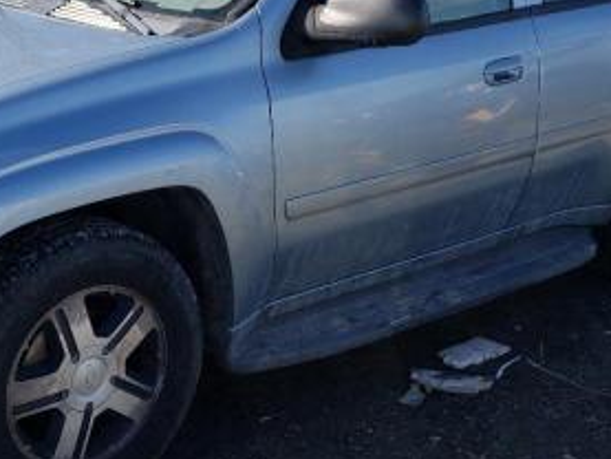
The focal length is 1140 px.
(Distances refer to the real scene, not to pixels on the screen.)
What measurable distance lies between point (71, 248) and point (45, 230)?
3.4 inches

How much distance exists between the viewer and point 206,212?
3.15m

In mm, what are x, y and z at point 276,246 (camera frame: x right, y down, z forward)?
(-85, 48, 3355)

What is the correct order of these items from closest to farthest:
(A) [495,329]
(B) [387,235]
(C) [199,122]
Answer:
1. (C) [199,122]
2. (B) [387,235]
3. (A) [495,329]

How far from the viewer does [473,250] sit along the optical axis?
13.6ft

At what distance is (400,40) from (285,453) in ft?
4.27

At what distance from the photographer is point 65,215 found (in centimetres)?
292

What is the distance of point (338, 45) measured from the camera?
11.1 feet

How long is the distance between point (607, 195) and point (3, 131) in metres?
2.80

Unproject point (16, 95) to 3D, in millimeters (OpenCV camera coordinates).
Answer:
(-718, -332, 2786)

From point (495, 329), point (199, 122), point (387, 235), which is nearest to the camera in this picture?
point (199, 122)

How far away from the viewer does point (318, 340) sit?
3.53m

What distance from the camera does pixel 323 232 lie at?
3472 mm

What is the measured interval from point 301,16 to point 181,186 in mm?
665

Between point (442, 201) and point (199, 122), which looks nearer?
point (199, 122)

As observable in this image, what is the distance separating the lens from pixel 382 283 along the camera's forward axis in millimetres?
3837

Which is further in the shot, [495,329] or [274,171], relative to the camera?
[495,329]

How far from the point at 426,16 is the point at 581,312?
2.00 meters

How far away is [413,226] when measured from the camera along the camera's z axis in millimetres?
3797

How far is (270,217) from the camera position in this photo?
329 centimetres

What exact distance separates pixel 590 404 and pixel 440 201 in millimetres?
892

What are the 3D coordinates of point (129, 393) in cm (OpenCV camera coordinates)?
(-49, 45, 315)
